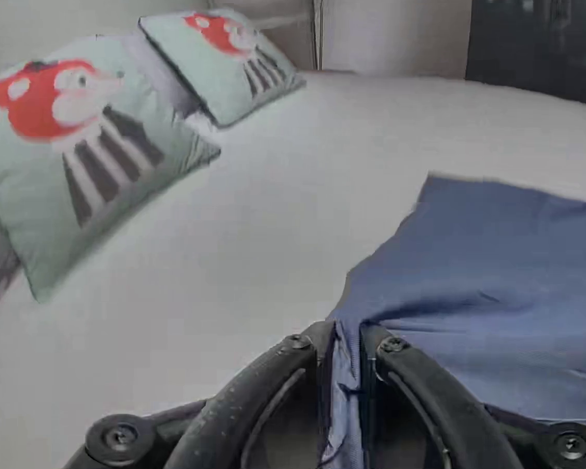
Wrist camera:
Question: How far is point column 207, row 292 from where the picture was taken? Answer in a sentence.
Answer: Point column 207, row 292 sits about 309 mm away.

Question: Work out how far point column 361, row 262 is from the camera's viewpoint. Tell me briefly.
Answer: Depth: 305 mm.

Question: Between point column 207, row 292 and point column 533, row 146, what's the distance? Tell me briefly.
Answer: roughly 641 mm

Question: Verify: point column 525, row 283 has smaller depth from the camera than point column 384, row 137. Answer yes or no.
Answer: yes

